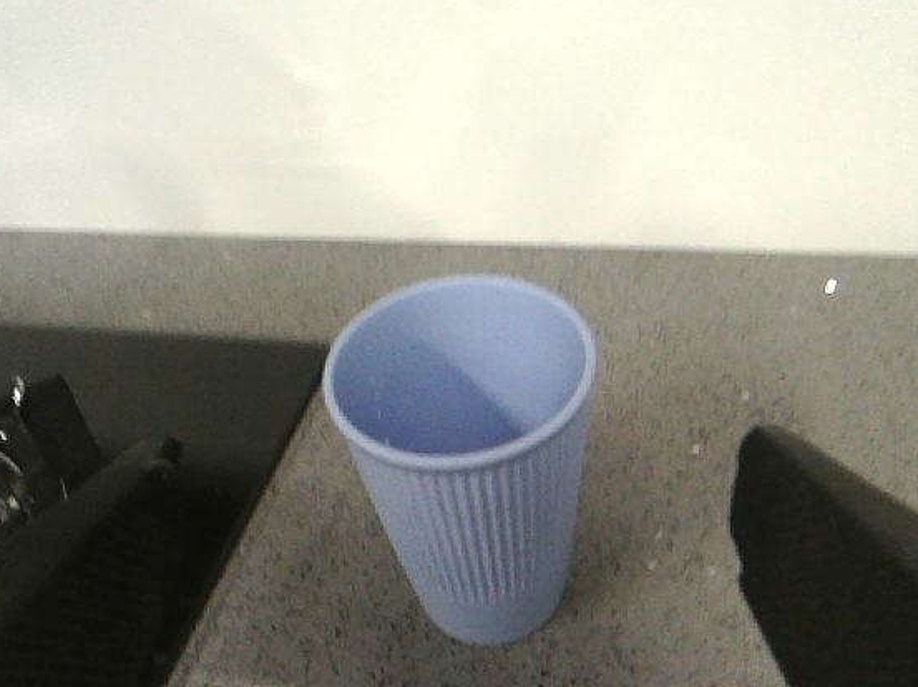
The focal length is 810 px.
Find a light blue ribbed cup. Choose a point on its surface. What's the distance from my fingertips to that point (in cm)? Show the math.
Where the fingertips would meet: at (467, 492), depth ~ 11.7 cm
Light blue ribbed cup: at (459, 384), depth ~ 29.5 cm
Ahead = object depth - fingertip depth = 29.5 - 11.7 = 17.8 cm
Right of the fingertips ~ -0.2 cm
Down from the fingertips ~ 0.9 cm
Straight-line distance = sqrt(ahead**2 + right**2 + down**2) = sqrt(17.8**2 + (-0.2)**2 + 0.9**2) = 17.8 cm
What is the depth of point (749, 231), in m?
0.457
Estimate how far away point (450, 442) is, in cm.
30.4
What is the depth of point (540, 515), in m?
0.241
